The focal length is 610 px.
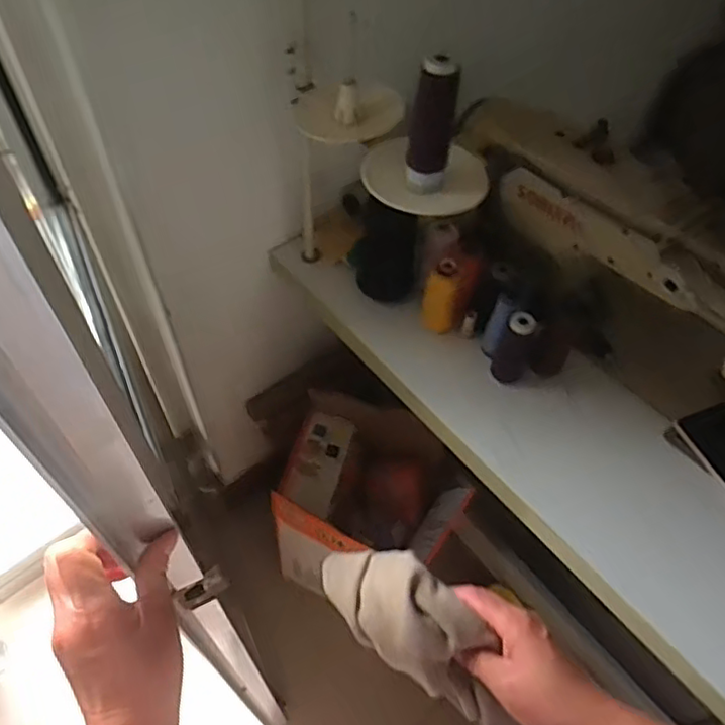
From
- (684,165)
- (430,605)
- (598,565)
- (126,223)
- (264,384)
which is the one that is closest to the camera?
(430,605)

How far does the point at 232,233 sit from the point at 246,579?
28.68 inches

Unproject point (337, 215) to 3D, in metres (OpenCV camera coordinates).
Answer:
(-0.040, -0.234, 0.948)

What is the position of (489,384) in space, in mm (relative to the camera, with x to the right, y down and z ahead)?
(164, 27, 822)

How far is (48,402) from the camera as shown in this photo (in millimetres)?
241

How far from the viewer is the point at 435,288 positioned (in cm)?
79.9

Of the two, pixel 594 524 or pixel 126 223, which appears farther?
pixel 126 223

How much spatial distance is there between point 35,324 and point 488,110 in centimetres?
78.7

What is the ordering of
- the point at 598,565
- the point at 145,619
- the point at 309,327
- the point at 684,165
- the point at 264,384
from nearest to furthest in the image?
the point at 145,619
the point at 598,565
the point at 309,327
the point at 264,384
the point at 684,165

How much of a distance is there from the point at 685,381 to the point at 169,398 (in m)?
0.88

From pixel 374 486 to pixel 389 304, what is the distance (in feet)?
1.29

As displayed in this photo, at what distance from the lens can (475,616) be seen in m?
0.48

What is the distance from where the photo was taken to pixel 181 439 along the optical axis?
126.8 cm

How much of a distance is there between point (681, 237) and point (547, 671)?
1.586 ft

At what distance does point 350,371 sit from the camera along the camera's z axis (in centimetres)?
110.8

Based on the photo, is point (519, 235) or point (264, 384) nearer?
point (519, 235)

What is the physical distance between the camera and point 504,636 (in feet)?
1.54

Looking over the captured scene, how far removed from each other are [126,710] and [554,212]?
27.51 inches

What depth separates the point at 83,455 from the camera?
278mm

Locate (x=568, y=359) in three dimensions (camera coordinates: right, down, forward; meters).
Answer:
(0.266, -0.006, 0.820)

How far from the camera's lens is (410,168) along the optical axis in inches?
22.95

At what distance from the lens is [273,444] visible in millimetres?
1239

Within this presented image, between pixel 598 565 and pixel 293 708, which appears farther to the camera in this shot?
pixel 293 708
